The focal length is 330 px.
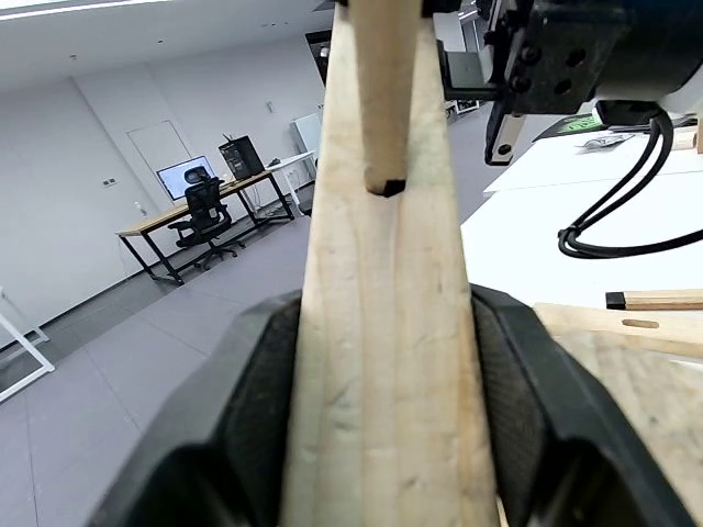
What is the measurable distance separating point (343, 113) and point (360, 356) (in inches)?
3.06

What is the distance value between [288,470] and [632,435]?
0.059 metres

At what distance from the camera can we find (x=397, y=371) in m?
0.073

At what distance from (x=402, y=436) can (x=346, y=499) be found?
16mm

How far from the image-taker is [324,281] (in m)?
0.084

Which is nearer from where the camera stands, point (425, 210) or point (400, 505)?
point (400, 505)

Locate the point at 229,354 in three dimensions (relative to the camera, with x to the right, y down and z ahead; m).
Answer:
(-0.025, 0.014, 0.063)

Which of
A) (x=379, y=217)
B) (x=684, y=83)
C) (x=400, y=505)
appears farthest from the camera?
(x=684, y=83)

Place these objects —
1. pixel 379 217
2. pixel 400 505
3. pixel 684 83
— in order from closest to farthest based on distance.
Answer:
1. pixel 400 505
2. pixel 379 217
3. pixel 684 83

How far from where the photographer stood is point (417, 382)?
7.2cm

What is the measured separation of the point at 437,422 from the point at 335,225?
5.4 centimetres

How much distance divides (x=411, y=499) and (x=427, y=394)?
0.020 meters

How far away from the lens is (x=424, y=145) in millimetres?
98

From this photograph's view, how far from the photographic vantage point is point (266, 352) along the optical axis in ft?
0.211

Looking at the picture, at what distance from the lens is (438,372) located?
0.072 m

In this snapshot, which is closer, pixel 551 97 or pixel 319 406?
pixel 319 406

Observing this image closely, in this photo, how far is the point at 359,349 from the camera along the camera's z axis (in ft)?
0.246

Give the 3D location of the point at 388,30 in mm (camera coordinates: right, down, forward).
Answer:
(5, -52, 68)

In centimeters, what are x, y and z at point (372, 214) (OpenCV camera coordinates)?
(0.2, -1.8, 9.0)

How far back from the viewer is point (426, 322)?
3.02 inches

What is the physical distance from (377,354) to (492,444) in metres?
0.029

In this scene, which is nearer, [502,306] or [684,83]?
[502,306]

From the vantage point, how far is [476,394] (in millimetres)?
70
